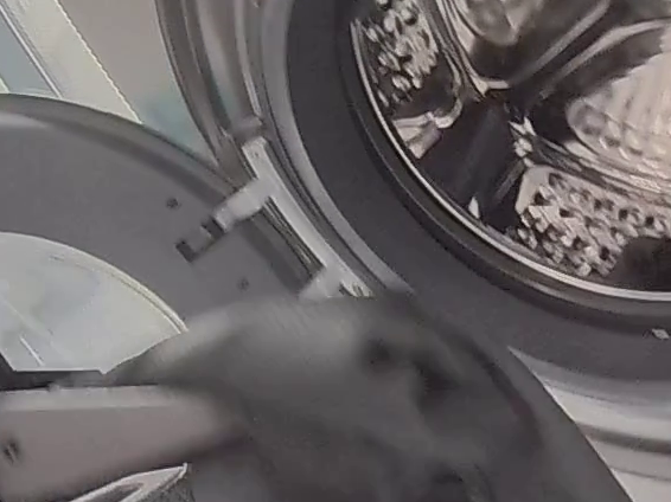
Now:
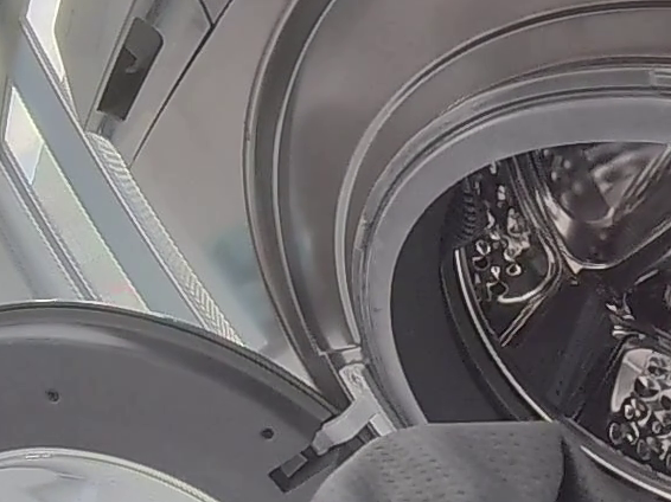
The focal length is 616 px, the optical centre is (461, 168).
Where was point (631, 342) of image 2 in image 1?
[532, 159]
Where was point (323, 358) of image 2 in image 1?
[226, 138]
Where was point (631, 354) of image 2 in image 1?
[532, 170]
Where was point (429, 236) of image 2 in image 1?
[325, 3]
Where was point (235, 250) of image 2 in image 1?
[142, 36]
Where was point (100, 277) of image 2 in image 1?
hidden
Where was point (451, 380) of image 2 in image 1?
[348, 154]
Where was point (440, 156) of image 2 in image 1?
out of view
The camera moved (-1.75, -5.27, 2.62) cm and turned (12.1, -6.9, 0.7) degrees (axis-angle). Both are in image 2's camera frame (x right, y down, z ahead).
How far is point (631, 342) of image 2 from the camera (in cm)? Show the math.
Match in image 1: (532, 159)
Lens distortion: too large to triangulate
Estimated depth ≈ 59.2 cm
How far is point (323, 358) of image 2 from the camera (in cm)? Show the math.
Match in image 1: (226, 138)
Lens distortion: too large to triangulate
Estimated depth ≈ 37.5 cm
